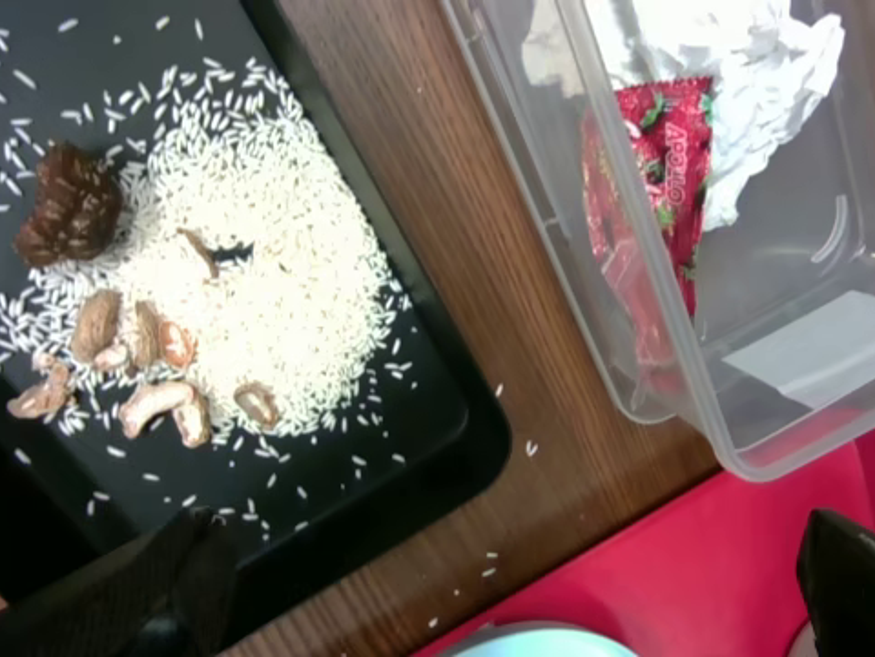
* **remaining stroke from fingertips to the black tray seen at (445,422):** 0.164 m
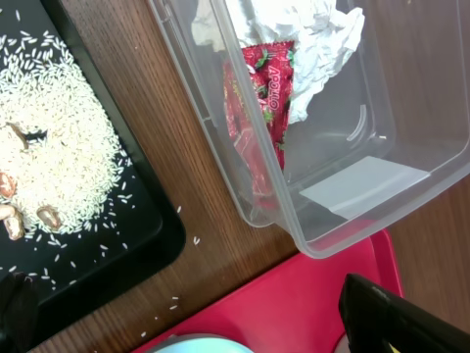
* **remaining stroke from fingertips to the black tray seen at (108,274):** 0.140 m
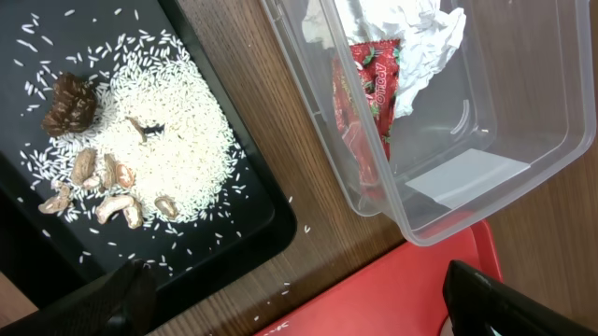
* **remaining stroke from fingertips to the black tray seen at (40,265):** 0.100 m
